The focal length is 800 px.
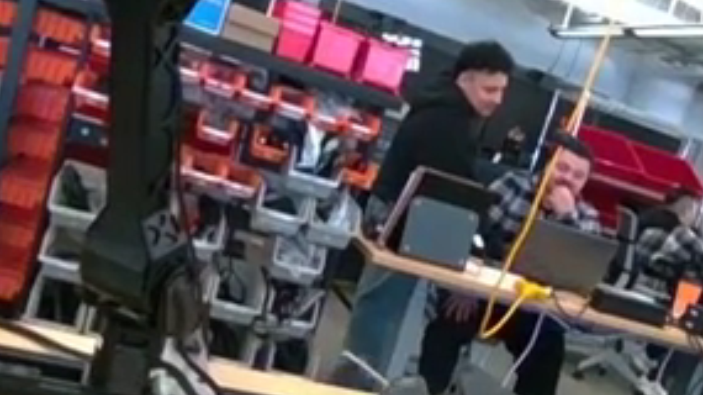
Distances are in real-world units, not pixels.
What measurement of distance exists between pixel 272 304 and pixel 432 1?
3.194 metres

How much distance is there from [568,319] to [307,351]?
2.502 ft

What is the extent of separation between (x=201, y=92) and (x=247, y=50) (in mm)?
160

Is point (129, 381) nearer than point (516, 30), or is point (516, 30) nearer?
point (129, 381)

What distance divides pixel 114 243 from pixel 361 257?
1.654 metres

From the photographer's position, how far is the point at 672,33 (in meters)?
4.890

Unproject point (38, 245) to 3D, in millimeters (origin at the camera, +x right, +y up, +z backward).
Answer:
(-904, -141, -2288)

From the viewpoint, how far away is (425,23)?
4.910 meters

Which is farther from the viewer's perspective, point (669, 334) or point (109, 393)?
point (669, 334)

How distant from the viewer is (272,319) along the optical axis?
2.126 meters

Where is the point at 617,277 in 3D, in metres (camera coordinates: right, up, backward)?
(0.925, -0.282, -2.746)

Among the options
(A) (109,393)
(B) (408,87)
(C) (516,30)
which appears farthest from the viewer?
(C) (516,30)

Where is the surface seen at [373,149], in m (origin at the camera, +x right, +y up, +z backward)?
(0.061, 0.129, -2.240)

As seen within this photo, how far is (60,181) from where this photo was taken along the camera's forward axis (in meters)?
2.195

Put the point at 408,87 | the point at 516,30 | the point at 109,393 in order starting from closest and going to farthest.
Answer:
1. the point at 109,393
2. the point at 408,87
3. the point at 516,30

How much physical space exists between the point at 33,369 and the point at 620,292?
214.3 cm

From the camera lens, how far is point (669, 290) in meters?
2.798

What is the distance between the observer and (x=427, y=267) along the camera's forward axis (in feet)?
7.097

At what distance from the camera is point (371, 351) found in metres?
2.475

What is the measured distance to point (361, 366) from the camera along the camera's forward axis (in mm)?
2449

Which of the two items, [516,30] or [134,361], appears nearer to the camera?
[134,361]

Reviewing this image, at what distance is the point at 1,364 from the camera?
633mm

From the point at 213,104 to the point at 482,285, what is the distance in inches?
34.10
